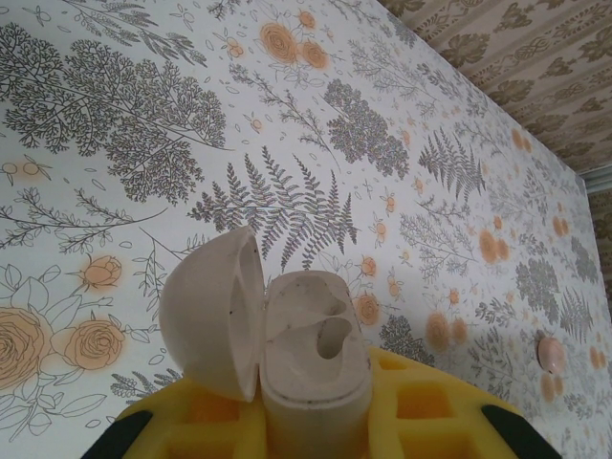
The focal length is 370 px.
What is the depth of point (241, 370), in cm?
6.1
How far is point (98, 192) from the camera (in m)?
0.220
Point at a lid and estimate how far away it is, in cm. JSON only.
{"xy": [211, 303], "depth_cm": 6.0}
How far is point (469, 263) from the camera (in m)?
0.461
